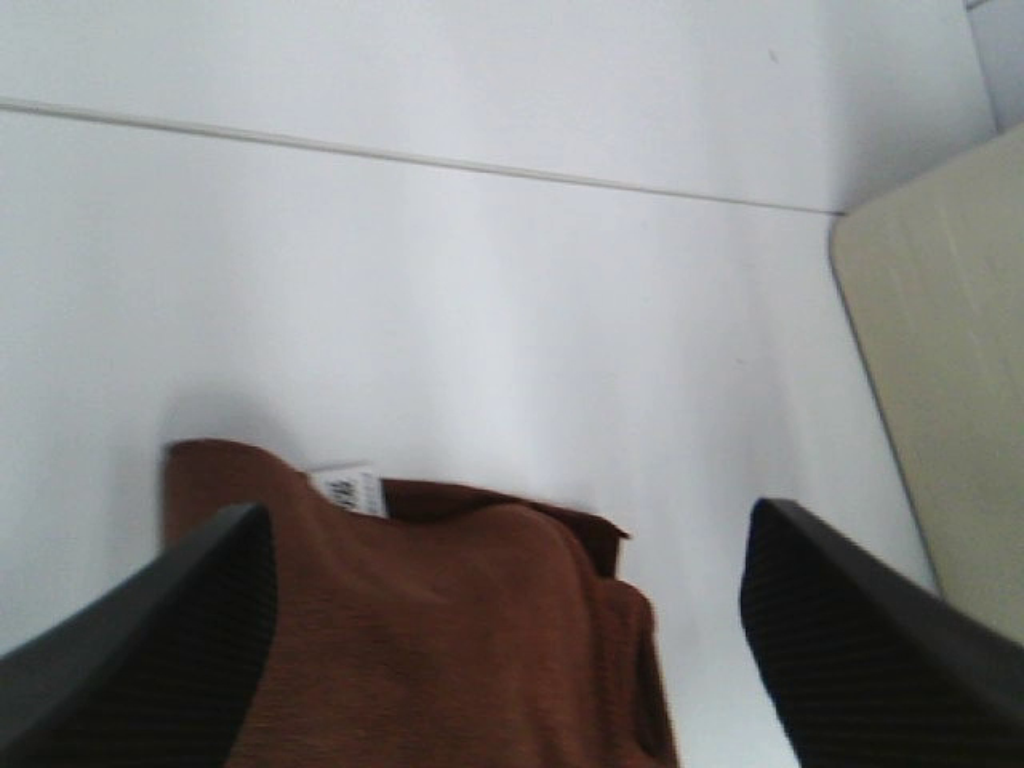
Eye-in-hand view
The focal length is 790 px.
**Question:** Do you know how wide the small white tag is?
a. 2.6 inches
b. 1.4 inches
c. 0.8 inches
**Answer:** c.

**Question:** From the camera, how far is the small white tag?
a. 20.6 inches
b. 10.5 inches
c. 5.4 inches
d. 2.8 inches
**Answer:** b.

